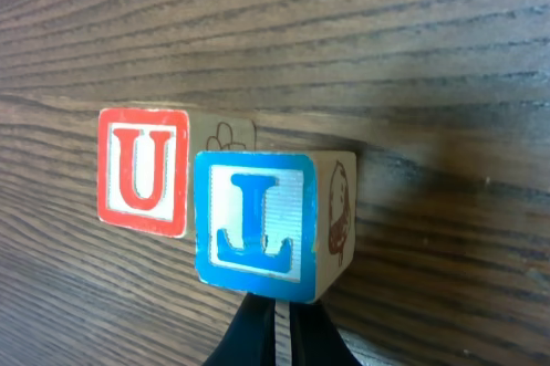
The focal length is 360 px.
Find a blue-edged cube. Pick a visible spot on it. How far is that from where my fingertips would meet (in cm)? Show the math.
Where the fingertips would meet: pixel (291, 297), depth ≈ 9.5 cm
Blue-edged cube: pixel (275, 198), depth ≈ 7.3 cm
Ahead = object depth − fingertip depth = 7.3 − 9.5 = -2.2 cm
Right of the fingertips ≈ -0.3 cm
Down from the fingertips ≈ -2.8 cm
Straight-line distance = √(ahead² + right² + down²) = √((-2.2)² + (-0.3)² + (-2.8)²) = 3.6 cm
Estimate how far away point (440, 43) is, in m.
0.088
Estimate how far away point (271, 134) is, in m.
0.107
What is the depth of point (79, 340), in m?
0.147
